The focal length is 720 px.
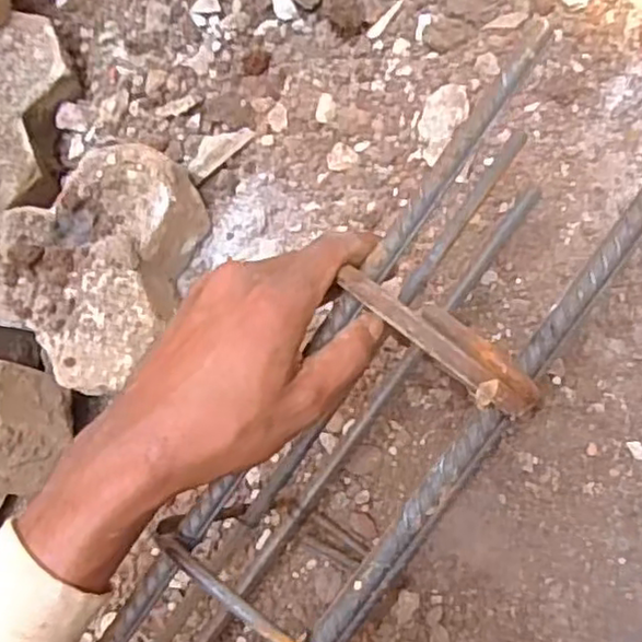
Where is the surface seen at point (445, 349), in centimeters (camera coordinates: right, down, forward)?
(5.3, 1.3, 30.4)

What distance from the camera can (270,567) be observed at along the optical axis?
21.71 inches

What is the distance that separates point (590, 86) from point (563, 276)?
163 millimetres

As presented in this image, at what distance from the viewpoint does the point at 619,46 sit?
23.39 inches

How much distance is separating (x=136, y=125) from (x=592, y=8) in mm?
404

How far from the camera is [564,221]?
566 mm

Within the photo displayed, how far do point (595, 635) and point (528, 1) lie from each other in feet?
1.663

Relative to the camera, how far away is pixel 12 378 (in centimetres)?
56.1

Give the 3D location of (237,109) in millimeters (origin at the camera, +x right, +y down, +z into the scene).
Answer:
(-72, -185, 666)

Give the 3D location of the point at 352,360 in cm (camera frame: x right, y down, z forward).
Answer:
(1.5, 1.8, 32.3)

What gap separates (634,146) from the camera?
572mm

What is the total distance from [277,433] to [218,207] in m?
0.368

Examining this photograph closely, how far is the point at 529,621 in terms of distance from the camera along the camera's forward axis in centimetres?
50.3

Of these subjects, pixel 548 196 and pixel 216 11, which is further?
pixel 216 11

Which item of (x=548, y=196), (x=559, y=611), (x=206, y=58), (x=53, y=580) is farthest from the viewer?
(x=206, y=58)

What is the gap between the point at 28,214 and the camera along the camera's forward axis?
1.991 ft

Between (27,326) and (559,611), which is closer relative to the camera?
(559,611)

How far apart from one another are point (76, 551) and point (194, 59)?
529 mm

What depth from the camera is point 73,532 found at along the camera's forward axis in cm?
28.7

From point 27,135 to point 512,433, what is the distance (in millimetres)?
483

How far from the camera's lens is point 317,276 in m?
0.316

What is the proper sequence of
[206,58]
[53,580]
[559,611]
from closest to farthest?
1. [53,580]
2. [559,611]
3. [206,58]

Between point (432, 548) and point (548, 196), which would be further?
point (548, 196)
